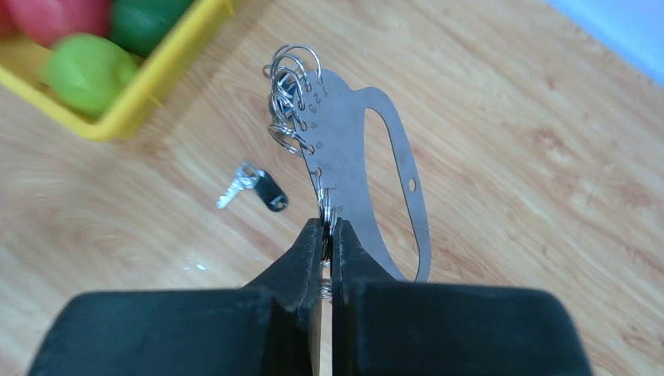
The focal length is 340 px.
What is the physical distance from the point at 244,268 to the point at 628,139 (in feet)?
1.514

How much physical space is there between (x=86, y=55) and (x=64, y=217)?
15.6 centimetres

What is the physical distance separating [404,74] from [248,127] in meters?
0.183

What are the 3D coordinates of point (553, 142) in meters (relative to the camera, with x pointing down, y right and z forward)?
(-0.053, 0.255, 0.392)

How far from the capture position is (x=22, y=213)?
1.047ft

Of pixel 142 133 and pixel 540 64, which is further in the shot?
pixel 540 64

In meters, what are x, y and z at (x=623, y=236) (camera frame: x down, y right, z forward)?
(0.055, 0.327, 0.384)

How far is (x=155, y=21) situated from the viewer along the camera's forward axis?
0.302 meters

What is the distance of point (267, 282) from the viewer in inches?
3.22

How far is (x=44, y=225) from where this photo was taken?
32.0 centimetres

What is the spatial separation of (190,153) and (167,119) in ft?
0.141

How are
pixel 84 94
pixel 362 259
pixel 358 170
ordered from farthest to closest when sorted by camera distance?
pixel 84 94, pixel 358 170, pixel 362 259

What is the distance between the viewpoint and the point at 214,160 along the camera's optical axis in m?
0.347

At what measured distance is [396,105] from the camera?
37.8 centimetres

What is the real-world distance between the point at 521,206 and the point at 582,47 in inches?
8.63

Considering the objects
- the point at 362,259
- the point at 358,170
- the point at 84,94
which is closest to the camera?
the point at 362,259

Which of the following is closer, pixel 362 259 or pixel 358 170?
pixel 362 259

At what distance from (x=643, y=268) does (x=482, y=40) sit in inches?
12.37

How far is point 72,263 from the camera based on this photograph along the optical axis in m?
0.318

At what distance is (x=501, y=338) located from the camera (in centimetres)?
3.1

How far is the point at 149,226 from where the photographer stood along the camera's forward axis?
33.0 cm

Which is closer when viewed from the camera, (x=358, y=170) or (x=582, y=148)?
(x=358, y=170)

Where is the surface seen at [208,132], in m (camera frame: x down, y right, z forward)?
(-0.057, -0.127, 0.350)
